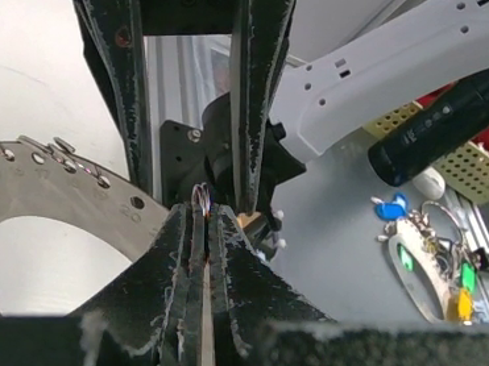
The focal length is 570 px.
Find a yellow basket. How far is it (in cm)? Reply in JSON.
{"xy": [483, 181], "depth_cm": 86.1}
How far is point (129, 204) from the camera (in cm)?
17.8
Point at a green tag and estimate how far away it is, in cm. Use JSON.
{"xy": [467, 267], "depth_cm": 76.1}
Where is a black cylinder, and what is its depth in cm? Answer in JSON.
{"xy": [487, 95], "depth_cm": 67.6}
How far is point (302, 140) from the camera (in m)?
0.453
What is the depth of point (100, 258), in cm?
46.8
